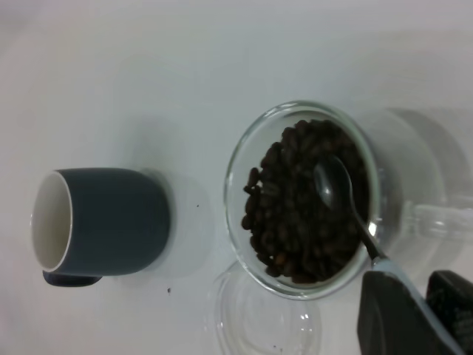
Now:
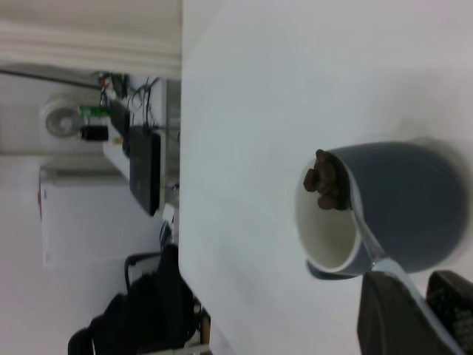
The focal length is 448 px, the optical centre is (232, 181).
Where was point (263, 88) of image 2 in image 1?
[42, 122]
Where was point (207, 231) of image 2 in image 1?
out of view
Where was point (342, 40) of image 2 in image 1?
[103, 88]
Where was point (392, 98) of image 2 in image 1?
[132, 139]
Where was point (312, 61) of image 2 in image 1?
[81, 102]
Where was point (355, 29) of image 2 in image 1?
[112, 82]
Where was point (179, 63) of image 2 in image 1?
out of view
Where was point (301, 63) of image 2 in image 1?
[74, 104]
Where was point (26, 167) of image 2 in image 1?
out of view
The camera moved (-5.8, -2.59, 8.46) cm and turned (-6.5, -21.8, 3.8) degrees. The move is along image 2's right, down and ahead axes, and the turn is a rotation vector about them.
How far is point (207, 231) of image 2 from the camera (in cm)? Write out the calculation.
Same point in image 1: out of view, so can't triangulate
Estimated depth ≈ 77.1 cm
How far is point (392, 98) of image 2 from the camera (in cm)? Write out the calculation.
Same point in image 1: (132, 139)
Lens distortion: small
Without the rotation = (132, 139) rotated by (6.5, 21.8, -3.8) degrees = (300, 88)
Disparity in x = 300 − 392 = -92 px
Pixels from centre = 300 − 232 = 68 px
Depth = (focal length × move right − pixels from centre × move ahead) ÷ disparity = (448 × (-5.8) − 68 × 8.46) ÷ (-92) = (-2598.4 − 575.28) ÷ (-92) = -3173.68 ÷ (-92) = 34.5 cm
